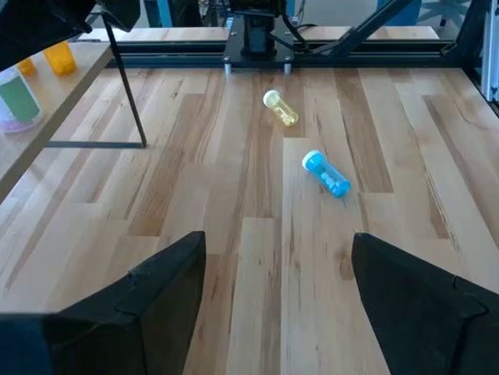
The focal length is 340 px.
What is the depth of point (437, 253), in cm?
34.4
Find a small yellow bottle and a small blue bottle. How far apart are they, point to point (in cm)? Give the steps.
Small yellow bottle: pixel (271, 99), depth ~ 51.1 cm
Small blue bottle: pixel (334, 181), depth ~ 39.9 cm
Difference across the image ~ 14.4 cm
Depth difference = 51.1 - 39.9 = 11.2 cm
Total distance = sqrt(difference across the image**2 + depth difference**2) = sqrt(14.4**2 + 11.2**2) = 18.2 cm
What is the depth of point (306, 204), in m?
0.39
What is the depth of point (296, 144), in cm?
47.0
